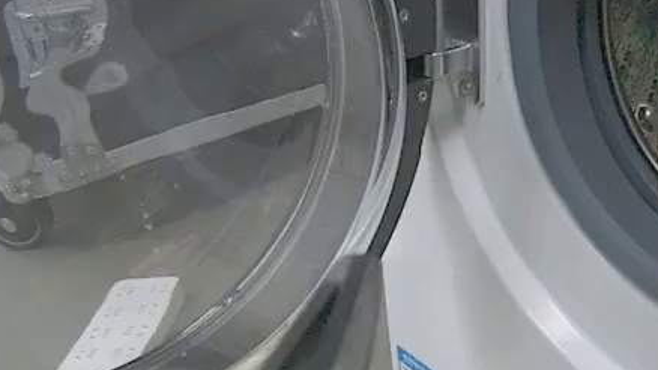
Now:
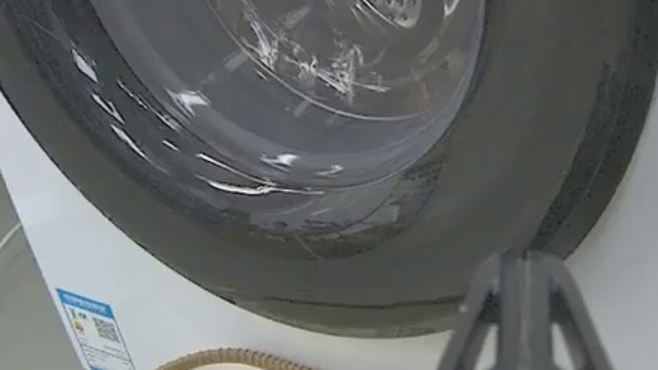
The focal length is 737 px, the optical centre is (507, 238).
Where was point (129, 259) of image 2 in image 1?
[477, 343]
